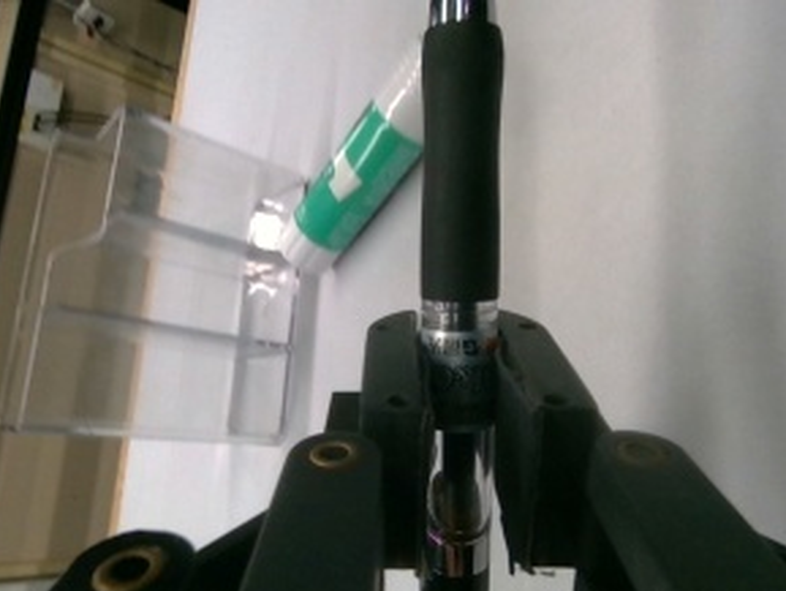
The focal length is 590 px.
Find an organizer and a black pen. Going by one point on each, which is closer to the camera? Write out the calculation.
Organizer: at (150, 355), depth ≈ 22.4 cm
Black pen: at (463, 55), depth ≈ 8.0 cm
Comparison: 8.0 < 22.4
Answer: black pen
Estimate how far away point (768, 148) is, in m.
0.125
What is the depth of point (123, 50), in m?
1.447
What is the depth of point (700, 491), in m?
0.062
